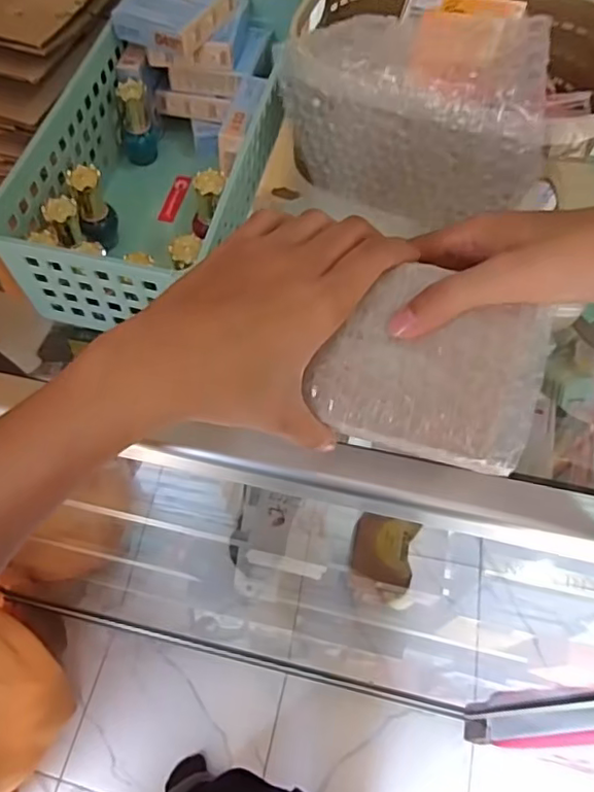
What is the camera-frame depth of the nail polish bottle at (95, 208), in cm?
41.9
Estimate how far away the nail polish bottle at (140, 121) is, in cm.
46.0
